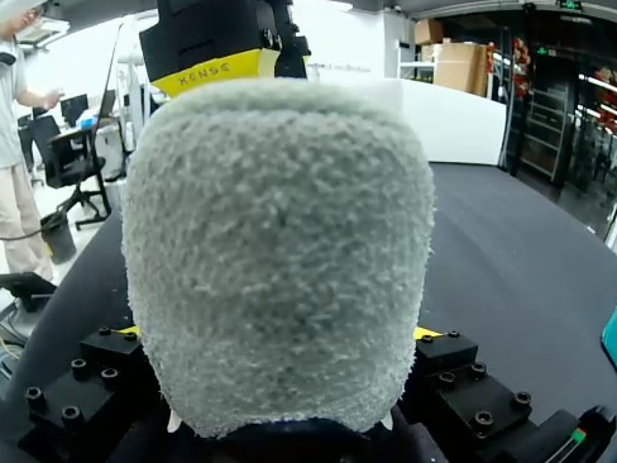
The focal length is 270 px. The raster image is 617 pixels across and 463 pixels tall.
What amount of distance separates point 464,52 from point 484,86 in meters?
0.482

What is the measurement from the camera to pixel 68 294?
5.24 inches

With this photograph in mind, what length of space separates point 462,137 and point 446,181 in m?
0.160

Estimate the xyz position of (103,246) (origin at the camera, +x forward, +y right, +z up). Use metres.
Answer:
(0.188, -0.183, -0.014)

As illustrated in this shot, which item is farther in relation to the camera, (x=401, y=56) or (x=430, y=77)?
(x=401, y=56)

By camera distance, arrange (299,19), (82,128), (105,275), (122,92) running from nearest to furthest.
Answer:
(105,275)
(82,128)
(122,92)
(299,19)

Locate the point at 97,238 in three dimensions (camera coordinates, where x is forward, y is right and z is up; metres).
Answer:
(0.198, -0.200, -0.008)

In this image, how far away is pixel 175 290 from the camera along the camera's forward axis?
0.045 metres

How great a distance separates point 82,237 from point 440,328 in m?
2.155

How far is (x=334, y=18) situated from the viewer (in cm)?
353.0

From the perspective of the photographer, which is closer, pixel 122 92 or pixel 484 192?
pixel 484 192

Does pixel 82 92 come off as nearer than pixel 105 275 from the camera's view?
No

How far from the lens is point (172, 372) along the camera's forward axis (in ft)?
0.161

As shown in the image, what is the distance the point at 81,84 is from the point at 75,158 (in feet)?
8.324

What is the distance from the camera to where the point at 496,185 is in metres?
0.380

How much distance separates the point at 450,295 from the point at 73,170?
7.754 feet

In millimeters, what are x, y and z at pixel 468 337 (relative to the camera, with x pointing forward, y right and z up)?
(130, 97, -62)

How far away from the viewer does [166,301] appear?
46mm

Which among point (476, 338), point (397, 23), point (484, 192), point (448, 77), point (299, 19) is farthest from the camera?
point (397, 23)

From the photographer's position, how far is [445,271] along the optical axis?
183mm

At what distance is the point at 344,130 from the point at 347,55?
194.61 inches

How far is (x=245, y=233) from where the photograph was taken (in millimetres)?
42

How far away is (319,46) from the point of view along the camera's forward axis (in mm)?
3717
